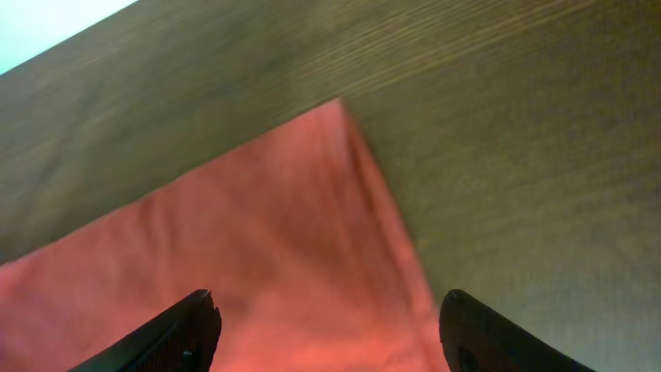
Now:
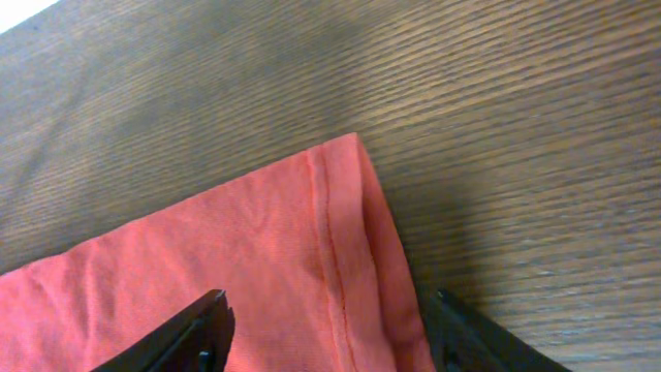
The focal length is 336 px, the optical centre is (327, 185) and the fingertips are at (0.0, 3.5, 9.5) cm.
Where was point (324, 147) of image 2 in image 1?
[318, 110]
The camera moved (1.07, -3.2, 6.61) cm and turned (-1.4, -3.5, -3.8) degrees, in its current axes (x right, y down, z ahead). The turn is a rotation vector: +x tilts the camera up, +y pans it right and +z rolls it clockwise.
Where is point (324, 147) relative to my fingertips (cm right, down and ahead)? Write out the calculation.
Match in image 1: (318, 110)
Lens distortion: small
Without the rotation = (318, 110) rotated by (1.4, 3.5, 3.8) degrees = (344, 102)
Parallax in y = 102 - 147 = -45 px
Pixels from centre = 102 - 185 = -83 px
Depth = (focal length * move down - pixels from centre * move ahead) / parallax = (336 * (-3.2) - (-83) * 6.61) / (-45) = (-1075.2 - (-548.63)) / (-45) = -526.57 / (-45) = 11.7 cm
Right of the camera = (x - centre x) * depth / focal length = (324 - 327) * 11.7 / 336 = -0.1 cm
Down from the camera = (y - centre y) * depth / focal length = (147 - 185) * 11.7 / 336 = -1.3 cm
From the fingertips = (right, down, depth) - fingertips = (-0.1, -1.3, 11.7) - (0.0, 3.5, 9.5) = (-0.1, -4.8, 2.2) cm
Between the fingers? no
